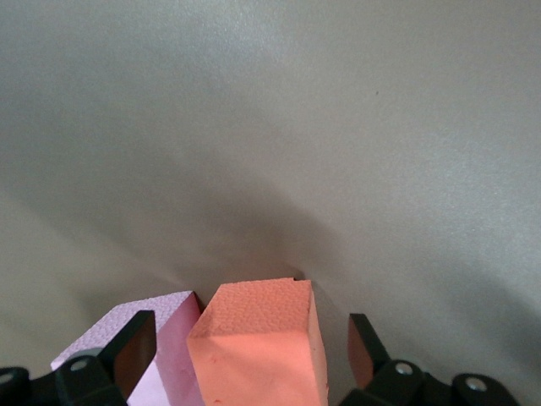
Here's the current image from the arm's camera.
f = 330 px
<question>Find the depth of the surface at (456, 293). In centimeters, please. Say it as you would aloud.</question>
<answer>nineteen centimetres</answer>
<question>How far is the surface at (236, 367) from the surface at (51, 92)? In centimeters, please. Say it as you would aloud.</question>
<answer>twenty centimetres</answer>
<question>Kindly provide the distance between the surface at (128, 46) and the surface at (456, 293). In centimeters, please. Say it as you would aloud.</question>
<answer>twenty-four centimetres</answer>
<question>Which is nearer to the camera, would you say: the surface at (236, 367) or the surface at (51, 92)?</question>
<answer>the surface at (236, 367)</answer>
